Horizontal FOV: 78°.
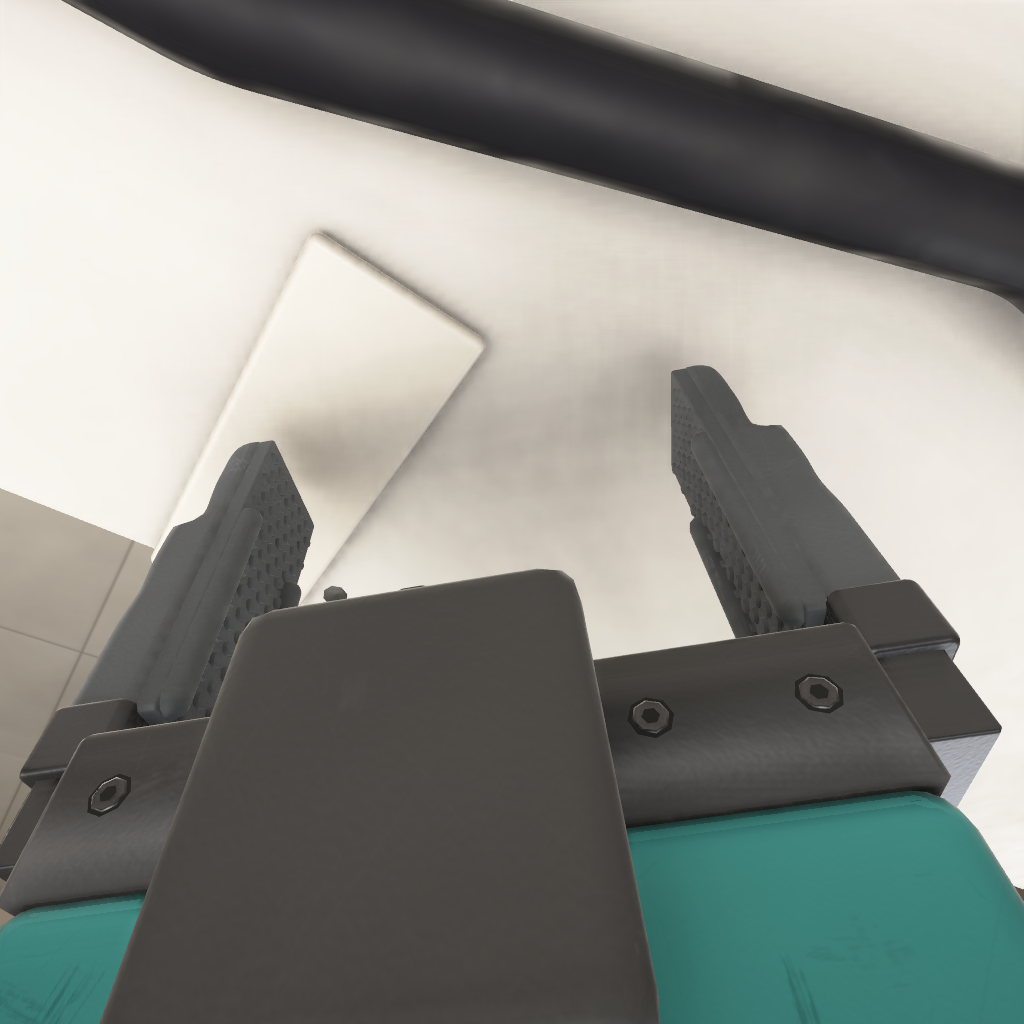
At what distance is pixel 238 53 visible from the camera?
9.6 centimetres

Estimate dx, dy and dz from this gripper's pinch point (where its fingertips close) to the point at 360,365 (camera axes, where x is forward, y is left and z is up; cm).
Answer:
(0.2, 3.0, 2.2)

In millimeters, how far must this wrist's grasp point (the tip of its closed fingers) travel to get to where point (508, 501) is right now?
40

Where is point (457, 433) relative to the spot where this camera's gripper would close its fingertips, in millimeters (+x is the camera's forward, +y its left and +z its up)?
(22, 8, 8)

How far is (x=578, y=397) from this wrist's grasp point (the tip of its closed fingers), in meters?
0.036

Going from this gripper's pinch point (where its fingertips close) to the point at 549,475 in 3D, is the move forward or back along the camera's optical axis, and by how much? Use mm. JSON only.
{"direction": "forward", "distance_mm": 33}

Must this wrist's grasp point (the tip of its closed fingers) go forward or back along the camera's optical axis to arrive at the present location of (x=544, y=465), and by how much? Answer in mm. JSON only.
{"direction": "forward", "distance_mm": 30}

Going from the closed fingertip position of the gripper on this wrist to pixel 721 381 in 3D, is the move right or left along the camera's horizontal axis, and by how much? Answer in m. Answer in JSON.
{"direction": "right", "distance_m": 0.054}

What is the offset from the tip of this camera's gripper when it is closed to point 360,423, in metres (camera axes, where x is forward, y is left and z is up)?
(0.013, 0.033, 0.009)

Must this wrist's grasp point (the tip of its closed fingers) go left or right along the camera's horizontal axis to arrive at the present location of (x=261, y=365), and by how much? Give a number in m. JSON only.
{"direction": "left", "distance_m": 0.055}

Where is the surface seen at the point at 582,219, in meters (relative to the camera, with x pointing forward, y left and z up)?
(0.146, -0.016, 0.068)

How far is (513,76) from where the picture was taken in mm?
98

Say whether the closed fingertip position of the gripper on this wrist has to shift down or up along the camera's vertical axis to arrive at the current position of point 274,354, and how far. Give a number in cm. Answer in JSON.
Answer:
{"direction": "up", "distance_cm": 2.4}

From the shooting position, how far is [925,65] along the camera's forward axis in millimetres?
131

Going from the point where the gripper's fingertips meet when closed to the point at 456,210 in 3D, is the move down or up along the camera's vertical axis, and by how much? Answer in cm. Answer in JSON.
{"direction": "up", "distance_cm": 5.4}

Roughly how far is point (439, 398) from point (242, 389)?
0.050 meters

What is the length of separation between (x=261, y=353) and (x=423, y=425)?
4.4 centimetres

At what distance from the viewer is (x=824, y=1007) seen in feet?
0.152

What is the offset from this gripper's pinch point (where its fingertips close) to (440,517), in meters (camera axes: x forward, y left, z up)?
(0.041, 0.014, -0.017)

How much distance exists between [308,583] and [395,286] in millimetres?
103
